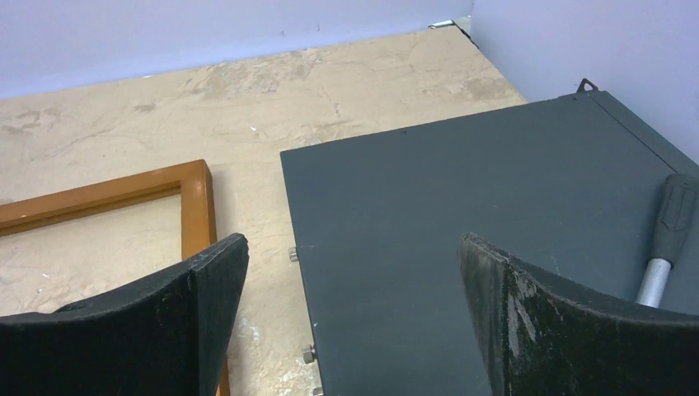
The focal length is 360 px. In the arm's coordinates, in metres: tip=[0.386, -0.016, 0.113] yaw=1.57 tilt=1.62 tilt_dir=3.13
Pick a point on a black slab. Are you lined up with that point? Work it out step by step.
Black slab: at (350, 264)
Where the gripper would land if lowered straight down: (359, 307)
Error right in the picture ≈ -0.005 m
Error up in the picture ≈ 0.027 m
Picture right, in the arm's axes = (cos(yaw), sin(yaw)) = (cos(1.57), sin(1.57)) = (0.001, 1.000)
Picture up, in the arm's axes = (-sin(yaw), cos(yaw)) = (-1.000, 0.001)
Move = error right · picture right + error up · picture up = -0.005 · (0.001, 1.000) + 0.027 · (-1.000, 0.001) = (-0.027, -0.005) m
Goal = tip + move = (0.386, -0.016) + (-0.027, -0.005) = (0.359, -0.021) m
Distance to move = √((-0.027)² + (-0.005)²) = 0.027 m
Lined up (within 0.02 m)? 0.027 ≥ 0.02, so no
